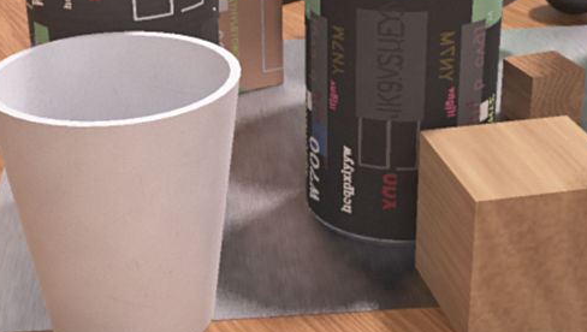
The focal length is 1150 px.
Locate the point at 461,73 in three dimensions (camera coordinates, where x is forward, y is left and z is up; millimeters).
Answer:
(412, -60, 33)

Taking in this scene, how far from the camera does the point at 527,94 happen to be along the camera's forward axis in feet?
1.742

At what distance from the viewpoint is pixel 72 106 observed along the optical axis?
0.400 m

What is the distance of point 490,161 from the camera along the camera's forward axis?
0.382 m

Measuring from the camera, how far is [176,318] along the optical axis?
376mm

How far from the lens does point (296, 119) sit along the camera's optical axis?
55.4 centimetres

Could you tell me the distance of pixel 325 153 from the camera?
17.21 inches

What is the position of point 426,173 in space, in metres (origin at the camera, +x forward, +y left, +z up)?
(0.403, -0.046, -0.003)

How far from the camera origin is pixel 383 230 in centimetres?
43.6

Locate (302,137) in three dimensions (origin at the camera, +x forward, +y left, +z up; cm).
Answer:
(53.5, -0.4, 1.3)

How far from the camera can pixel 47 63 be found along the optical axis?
39.0 centimetres

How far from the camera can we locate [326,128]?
0.432 m
